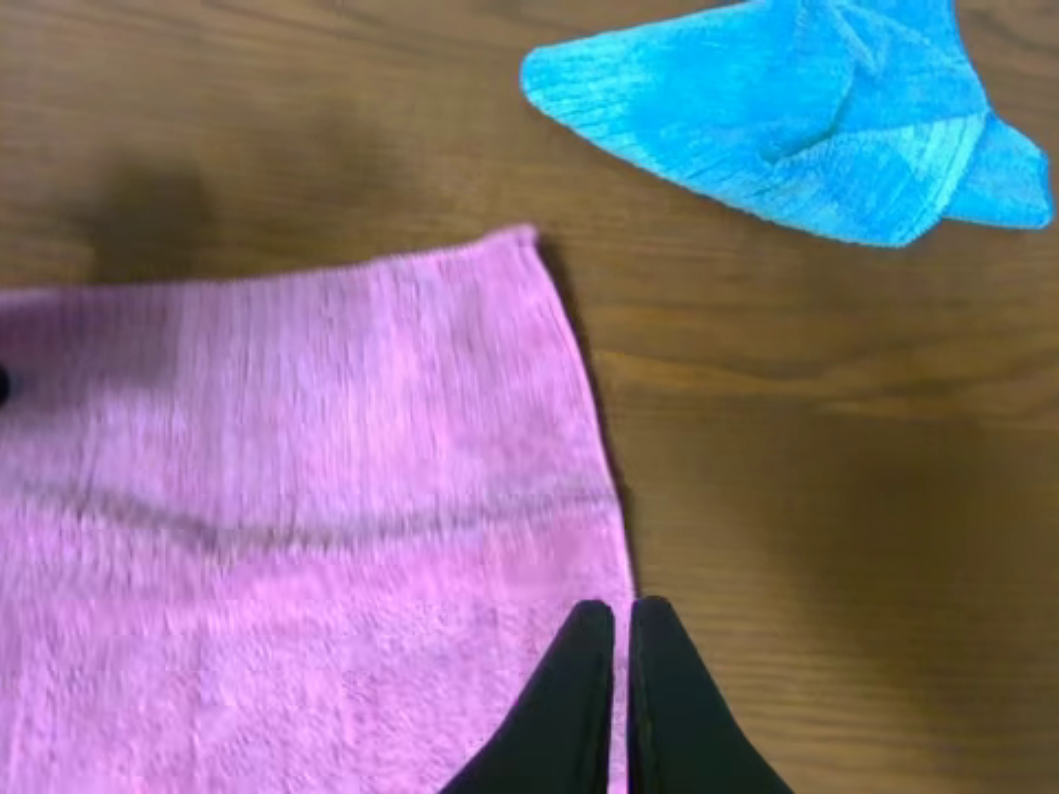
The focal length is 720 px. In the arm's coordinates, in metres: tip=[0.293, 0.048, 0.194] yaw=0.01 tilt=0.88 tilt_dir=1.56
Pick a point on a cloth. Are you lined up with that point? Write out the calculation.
Cloth: at (274, 532)
Going straight down, the gripper lands at: (602, 710)
Gap right in the picture ~ -0.138 m
Gap up in the picture ~ 0.065 m
Picture right, in the arm's axes = (cos(yaw), sin(yaw)) = (cos(0.01), sin(0.01)) = (1.000, 0.010)
Picture up, in the arm's axes = (-sin(yaw), cos(yaw)) = (-0.010, 1.000)
Move = gap right * picture right + gap up * picture up = -0.138 * (1.000, 0.010) + 0.065 * (-0.010, 1.000) = (-0.139, 0.064) m
Target = tip + move = (0.293, 0.048) + (-0.139, 0.064) = (0.154, 0.112) m
Length of the move = sqrt((-0.139)**2 + 0.064**2) = 0.153 m
Lined up (within 0.02 m)? 0.153 >= 0.02, so no
